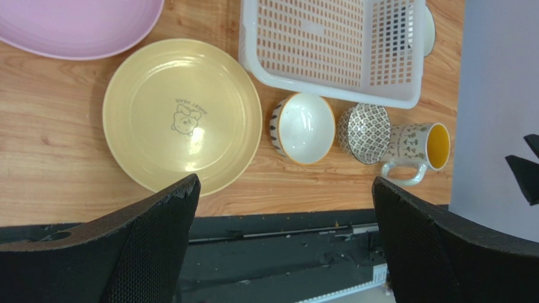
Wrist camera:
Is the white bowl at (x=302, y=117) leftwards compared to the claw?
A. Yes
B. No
B
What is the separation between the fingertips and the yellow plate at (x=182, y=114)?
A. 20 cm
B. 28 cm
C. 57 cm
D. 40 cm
B
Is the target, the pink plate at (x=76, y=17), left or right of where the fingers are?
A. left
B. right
A
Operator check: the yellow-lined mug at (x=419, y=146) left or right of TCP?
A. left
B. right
B
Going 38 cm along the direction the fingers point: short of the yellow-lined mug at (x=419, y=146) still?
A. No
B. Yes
A
